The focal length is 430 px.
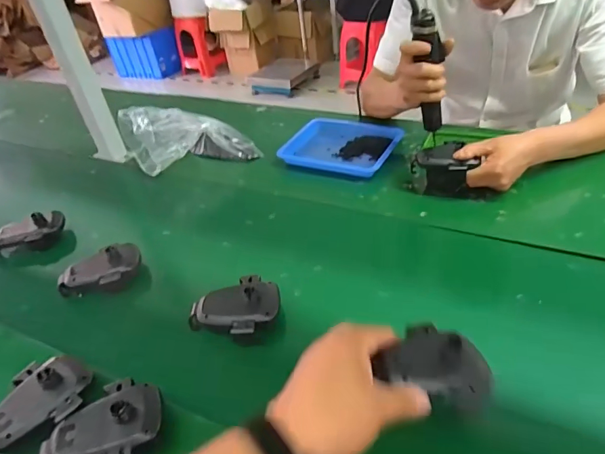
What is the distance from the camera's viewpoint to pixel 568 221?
0.617m

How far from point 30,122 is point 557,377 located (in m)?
1.443

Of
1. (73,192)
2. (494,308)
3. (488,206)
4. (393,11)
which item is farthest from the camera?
(73,192)

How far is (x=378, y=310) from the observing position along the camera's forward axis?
0.580 m

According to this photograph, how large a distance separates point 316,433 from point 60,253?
0.669 meters

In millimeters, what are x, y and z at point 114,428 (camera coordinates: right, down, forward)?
(-176, 190, 420)

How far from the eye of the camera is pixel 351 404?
11.82 inches

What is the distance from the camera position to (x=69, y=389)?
471mm

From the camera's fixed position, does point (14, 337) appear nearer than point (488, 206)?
Yes

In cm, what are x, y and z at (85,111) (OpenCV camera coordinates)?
(-46.5, -25.0, 96.9)

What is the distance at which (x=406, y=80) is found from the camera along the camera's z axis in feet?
2.263

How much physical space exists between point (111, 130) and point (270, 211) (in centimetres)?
48.3

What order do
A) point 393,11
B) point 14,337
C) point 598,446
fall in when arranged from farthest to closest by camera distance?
1. point 393,11
2. point 14,337
3. point 598,446

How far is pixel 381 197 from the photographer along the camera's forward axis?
0.741 m

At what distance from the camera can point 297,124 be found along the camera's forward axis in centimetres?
102.1

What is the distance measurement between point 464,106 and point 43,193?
3.354 ft

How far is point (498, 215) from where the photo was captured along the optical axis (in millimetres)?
659

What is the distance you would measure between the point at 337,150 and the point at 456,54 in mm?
367

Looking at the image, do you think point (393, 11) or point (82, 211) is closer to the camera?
point (393, 11)

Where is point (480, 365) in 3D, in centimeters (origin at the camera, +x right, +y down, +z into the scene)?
(15.9, 12.4, 37.0)

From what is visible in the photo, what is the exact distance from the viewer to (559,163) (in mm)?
745

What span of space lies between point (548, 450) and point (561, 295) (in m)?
0.180
